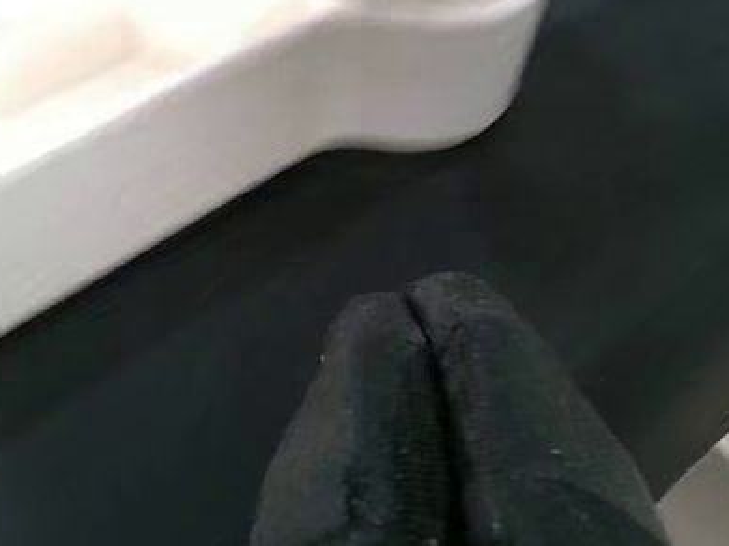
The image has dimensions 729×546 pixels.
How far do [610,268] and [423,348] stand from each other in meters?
0.115

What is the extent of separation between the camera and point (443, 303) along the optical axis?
0.283ft

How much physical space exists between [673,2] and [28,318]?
0.663ft

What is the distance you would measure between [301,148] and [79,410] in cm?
7.5

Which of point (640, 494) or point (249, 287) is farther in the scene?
point (249, 287)

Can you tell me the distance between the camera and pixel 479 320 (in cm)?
8.0

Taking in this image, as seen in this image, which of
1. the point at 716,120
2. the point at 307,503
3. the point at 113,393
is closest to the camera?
the point at 307,503

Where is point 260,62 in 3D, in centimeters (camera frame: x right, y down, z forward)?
(-2.0, -4.1, 14.7)

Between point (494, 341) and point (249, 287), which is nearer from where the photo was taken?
point (494, 341)

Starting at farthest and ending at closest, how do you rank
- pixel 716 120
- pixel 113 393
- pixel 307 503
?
pixel 716 120, pixel 113 393, pixel 307 503

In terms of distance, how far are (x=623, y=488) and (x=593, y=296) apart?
4.64 inches

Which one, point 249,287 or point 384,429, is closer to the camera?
point 384,429

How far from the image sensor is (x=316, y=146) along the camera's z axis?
0.182 meters

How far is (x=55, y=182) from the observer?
0.453 ft

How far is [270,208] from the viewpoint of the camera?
17.6 cm

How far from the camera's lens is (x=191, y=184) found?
161 millimetres

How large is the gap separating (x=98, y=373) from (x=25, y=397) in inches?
0.55

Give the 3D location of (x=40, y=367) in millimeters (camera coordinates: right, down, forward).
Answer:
(-64, 18, 151)

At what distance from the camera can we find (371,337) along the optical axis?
0.080 metres

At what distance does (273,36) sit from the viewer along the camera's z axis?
0.472ft

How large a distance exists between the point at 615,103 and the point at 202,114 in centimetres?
11.7

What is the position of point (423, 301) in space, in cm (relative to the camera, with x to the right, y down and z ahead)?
(0.7, 0.3, 8.9)

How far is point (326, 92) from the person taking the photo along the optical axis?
0.550 ft
